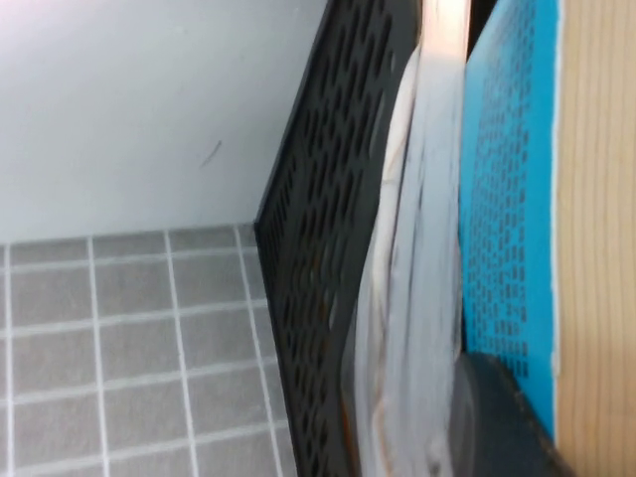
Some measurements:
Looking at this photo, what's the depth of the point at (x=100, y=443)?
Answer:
approx. 0.362 metres
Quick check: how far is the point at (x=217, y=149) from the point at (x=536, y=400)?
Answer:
approx. 0.298 metres
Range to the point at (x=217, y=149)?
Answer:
approx. 0.363 metres
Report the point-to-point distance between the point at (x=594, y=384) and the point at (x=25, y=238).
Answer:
approx. 0.393 metres
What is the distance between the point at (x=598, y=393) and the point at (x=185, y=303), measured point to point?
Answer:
approx. 0.361 metres
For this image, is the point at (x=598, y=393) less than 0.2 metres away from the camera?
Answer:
yep
